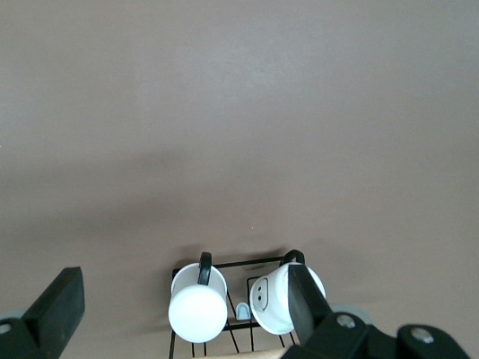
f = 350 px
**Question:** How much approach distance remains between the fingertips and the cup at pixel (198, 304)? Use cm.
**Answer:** Close to 32 centimetres.

